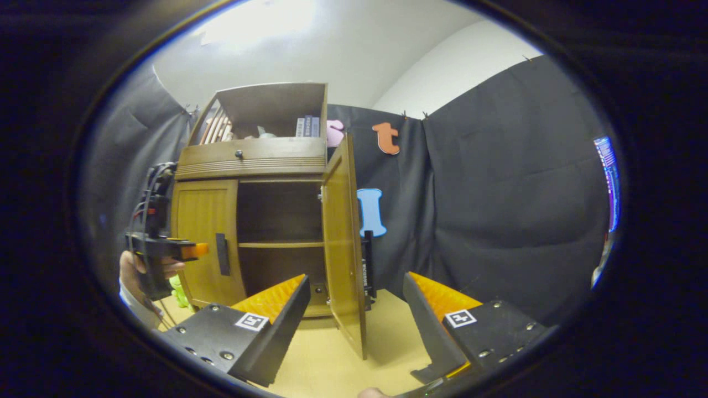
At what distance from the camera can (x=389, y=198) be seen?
1.085 m

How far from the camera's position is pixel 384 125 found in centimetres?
122.9

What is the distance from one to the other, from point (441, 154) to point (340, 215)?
1.105 meters

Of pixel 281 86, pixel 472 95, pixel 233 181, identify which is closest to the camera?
pixel 233 181

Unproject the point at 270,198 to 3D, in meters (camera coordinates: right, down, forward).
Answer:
(-0.416, -0.025, 0.798)

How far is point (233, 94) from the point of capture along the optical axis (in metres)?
0.565

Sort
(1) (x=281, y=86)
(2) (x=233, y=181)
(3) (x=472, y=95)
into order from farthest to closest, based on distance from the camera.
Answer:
1. (3) (x=472, y=95)
2. (1) (x=281, y=86)
3. (2) (x=233, y=181)

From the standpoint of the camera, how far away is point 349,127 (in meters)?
1.136

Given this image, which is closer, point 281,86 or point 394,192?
point 281,86

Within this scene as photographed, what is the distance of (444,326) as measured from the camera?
65mm

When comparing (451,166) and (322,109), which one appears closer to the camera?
(322,109)

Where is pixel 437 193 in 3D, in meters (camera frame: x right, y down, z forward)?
(0.562, -0.078, 1.120)

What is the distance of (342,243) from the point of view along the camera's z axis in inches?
12.50

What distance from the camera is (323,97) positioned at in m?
0.758

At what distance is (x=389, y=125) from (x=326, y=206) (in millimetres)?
1094

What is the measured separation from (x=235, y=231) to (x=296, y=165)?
0.300 meters

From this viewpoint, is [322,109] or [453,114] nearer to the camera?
[322,109]

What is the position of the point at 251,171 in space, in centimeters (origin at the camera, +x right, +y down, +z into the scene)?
(-31.7, -11.2, 47.1)

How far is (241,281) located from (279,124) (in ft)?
3.161

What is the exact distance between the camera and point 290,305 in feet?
0.309

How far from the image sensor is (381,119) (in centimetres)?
125.1

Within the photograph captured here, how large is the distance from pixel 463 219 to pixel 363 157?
760 millimetres

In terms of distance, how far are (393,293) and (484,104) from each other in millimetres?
1489
